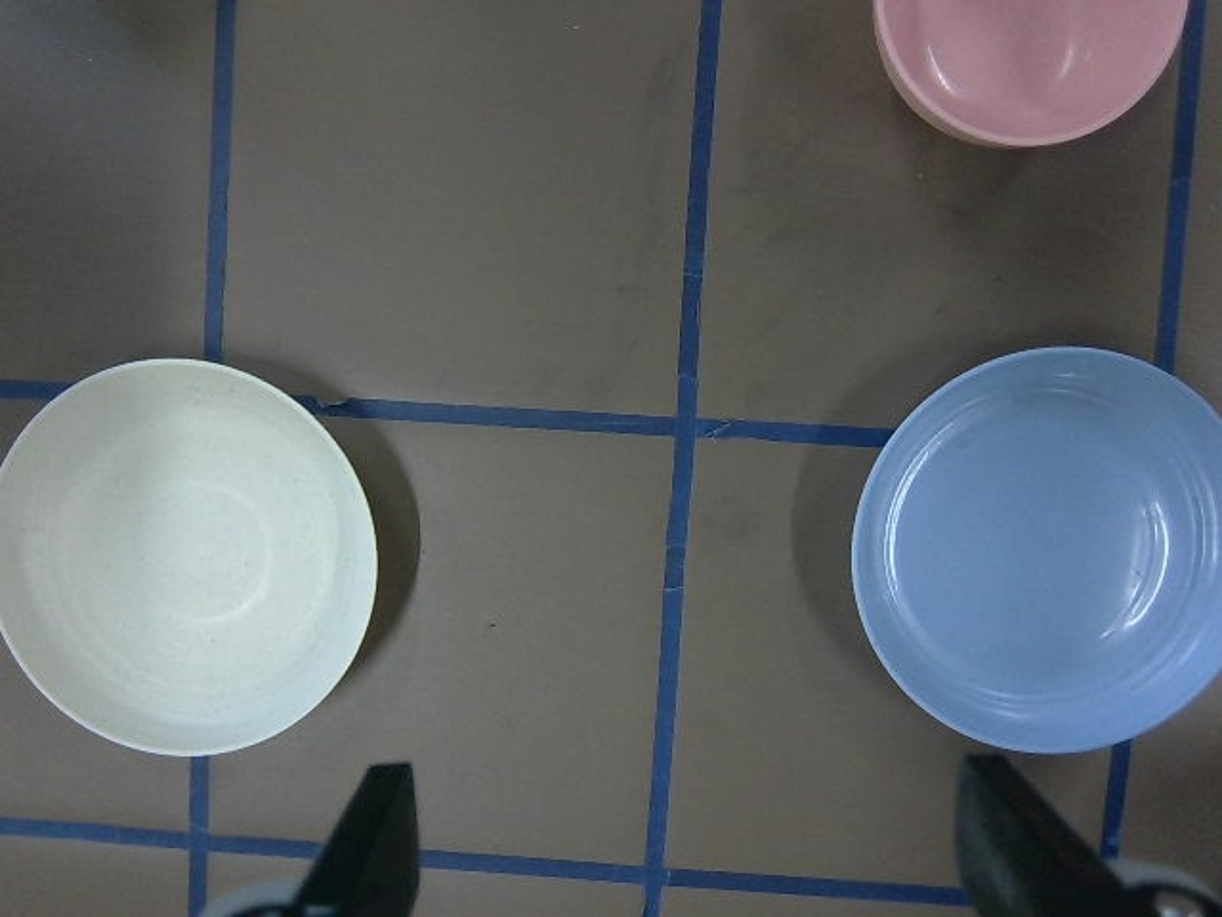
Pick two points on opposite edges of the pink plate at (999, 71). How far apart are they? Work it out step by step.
Actual span ≈ 12.1 cm
Edge pixels: (888, 73), (1159, 73)
Apparent span = 1159 - 888 = 271 px
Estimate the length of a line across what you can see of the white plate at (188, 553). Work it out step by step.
Actual span ≈ 19.9 cm
Edge pixels: (188, 362), (188, 753)
Apparent span = 753 - 362 = 391 px
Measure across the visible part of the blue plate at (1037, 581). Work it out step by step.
Actual span ≈ 19.9 cm
Edge pixels: (1036, 350), (1036, 749)
Apparent span = 749 - 350 = 399 px
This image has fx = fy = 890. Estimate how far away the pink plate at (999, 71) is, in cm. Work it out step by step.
Depth = focal length · actual span / apparent span = 890 · 12.1 / 271 = 39.7 cm
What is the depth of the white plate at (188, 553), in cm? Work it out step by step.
Depth = focal length · actual span / apparent span = 890 · 19.9 / 391 = 45.3 cm
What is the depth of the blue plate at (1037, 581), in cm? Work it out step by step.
Depth = focal length · actual span / apparent span = 890 · 19.9 / 399 = 44.4 cm
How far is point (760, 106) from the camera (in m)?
0.445
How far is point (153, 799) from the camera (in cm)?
48.1
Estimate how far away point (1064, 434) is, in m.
0.446
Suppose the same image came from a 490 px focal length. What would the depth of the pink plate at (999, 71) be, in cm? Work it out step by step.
Depth = focal length · actual span / apparent span = 490 · 12.1 / 271 = 21.9 cm
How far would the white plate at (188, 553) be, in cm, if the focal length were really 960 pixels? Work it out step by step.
Depth = focal length · actual span / apparent span = 960 · 19.9 / 391 = 48.9 cm
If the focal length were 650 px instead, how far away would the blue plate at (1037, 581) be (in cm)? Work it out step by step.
Depth = focal length · actual span / apparent span = 650 · 19.9 / 399 = 32.4 cm
